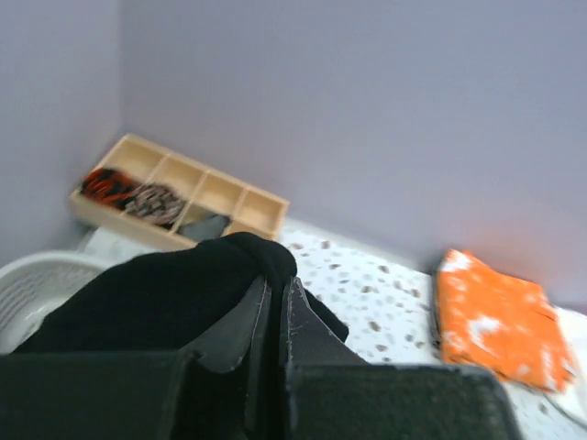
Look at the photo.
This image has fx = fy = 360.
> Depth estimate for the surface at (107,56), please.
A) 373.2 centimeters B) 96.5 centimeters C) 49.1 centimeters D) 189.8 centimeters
C)
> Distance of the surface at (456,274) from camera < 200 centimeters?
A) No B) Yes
B)
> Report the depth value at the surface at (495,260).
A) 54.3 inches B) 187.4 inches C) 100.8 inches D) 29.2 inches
D)
